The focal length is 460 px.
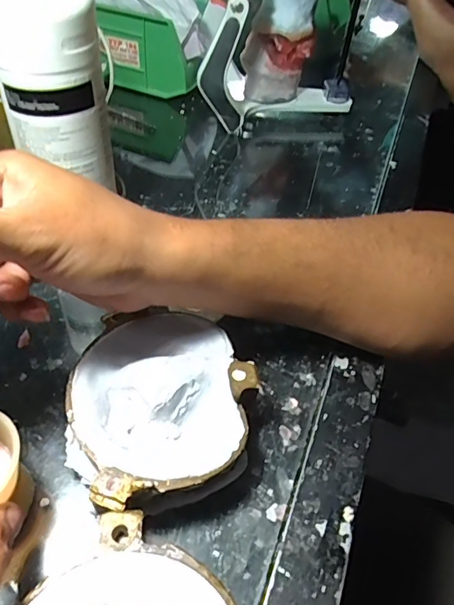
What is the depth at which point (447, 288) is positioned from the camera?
0.274 m

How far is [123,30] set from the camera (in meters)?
0.531

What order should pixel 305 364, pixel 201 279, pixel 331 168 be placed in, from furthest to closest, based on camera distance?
pixel 331 168, pixel 305 364, pixel 201 279

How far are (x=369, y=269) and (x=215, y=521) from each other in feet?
0.522

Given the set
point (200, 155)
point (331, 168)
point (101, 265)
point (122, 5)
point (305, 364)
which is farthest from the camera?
point (200, 155)

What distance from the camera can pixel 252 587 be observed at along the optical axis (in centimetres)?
21.5

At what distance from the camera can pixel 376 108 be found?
1.886ft

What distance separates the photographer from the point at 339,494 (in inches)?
9.68

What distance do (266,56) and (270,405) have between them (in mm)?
376

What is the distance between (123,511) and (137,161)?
1.802 ft

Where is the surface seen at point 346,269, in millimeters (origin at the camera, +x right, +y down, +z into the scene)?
(67, -19, 261)

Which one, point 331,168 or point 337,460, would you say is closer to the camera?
point 337,460

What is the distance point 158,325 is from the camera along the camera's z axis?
27.8 cm

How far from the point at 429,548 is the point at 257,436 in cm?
30.0

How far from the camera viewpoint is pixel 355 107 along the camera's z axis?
0.559 m

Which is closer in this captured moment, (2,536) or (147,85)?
(2,536)

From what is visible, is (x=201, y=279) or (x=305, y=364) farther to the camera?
(x=305, y=364)

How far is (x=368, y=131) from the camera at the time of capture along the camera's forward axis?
53.1 centimetres

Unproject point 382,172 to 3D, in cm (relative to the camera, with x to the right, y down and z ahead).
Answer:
(15.8, -13.2, 46.9)

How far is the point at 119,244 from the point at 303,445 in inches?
6.07

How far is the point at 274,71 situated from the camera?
483 millimetres

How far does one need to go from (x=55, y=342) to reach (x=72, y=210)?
0.124 metres

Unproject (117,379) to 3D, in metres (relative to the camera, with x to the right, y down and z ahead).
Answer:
(-0.060, 0.041, 0.249)
